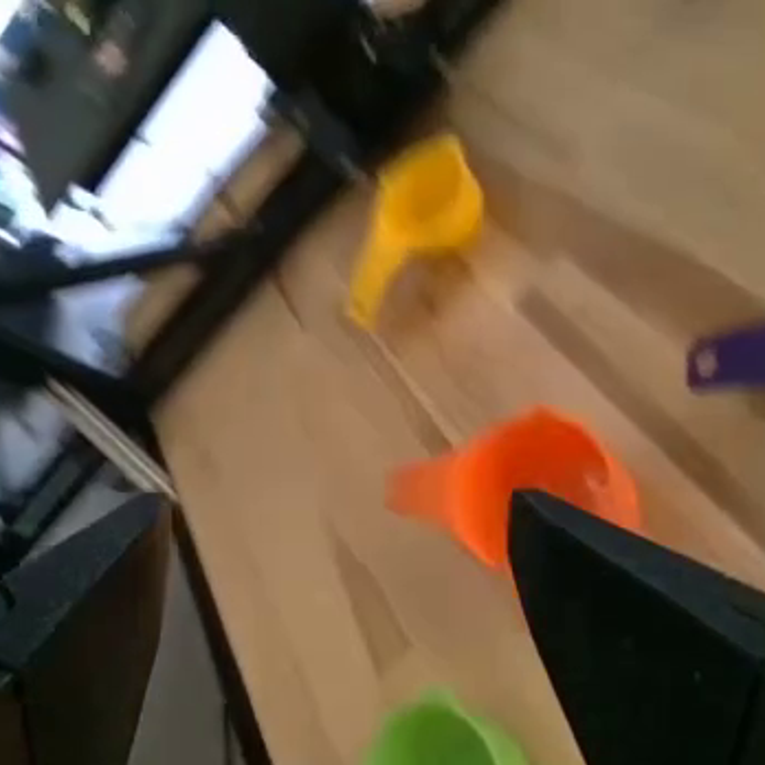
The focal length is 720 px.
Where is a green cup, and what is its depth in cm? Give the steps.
Location: (445, 750)
Endpoints: (374, 743), (517, 743)
Span in the image = 517 - 374 = 143 px
Actual span ≈ 7.3 cm
Depth = focal length × actual span / span in the image = 720 × 7.3 / 143 = 36.8 cm
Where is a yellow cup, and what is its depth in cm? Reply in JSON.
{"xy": [429, 205], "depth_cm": 52.1}
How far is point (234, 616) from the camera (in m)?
0.546
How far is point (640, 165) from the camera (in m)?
0.437
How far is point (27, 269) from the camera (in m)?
0.588
